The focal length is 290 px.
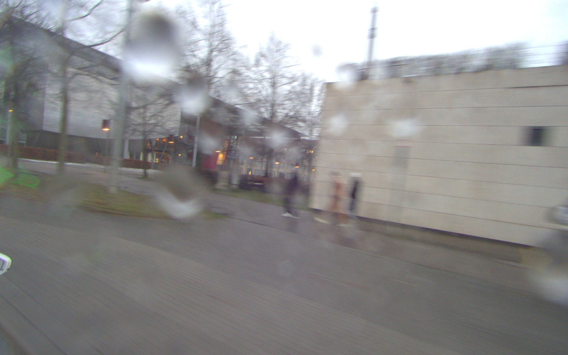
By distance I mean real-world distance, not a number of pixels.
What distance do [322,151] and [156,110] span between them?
12.6 m

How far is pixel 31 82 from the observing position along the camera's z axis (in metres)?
11.1

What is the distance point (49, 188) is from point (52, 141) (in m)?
60.2

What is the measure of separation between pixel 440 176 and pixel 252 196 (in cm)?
978

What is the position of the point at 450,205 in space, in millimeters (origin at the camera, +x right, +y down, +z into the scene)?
(5790, 677, 10244)

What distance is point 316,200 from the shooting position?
509 inches

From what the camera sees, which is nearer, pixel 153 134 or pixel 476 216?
pixel 476 216

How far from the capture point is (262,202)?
1415 centimetres

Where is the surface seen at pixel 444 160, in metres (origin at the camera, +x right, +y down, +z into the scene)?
(5.64, -0.84, 10.35)

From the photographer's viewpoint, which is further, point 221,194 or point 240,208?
point 221,194

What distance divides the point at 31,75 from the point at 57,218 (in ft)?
26.4

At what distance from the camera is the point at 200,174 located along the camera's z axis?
17443 mm

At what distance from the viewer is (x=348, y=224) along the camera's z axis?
9481 millimetres

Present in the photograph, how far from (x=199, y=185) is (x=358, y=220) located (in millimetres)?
10715

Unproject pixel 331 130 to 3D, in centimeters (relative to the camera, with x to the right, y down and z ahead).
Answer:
(199, -231, 1268)

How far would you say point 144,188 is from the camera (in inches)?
565

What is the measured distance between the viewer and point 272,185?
22737mm

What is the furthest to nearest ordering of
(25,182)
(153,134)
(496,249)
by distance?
(153,134)
(25,182)
(496,249)

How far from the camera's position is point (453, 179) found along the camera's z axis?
10.2 meters

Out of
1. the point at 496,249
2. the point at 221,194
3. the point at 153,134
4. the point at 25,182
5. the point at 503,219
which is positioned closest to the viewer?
the point at 496,249

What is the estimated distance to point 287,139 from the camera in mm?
24326

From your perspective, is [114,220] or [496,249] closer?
[114,220]

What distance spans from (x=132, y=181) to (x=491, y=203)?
18172 mm
